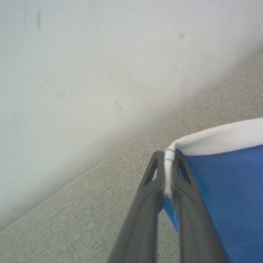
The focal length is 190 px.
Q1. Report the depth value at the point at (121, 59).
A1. 9.4 in

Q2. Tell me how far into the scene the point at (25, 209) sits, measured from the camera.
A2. 12.6 in

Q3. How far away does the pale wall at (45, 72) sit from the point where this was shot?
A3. 8.6 in

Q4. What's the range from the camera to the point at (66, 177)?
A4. 12.8 in

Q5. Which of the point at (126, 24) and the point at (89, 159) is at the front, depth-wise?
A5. the point at (126, 24)

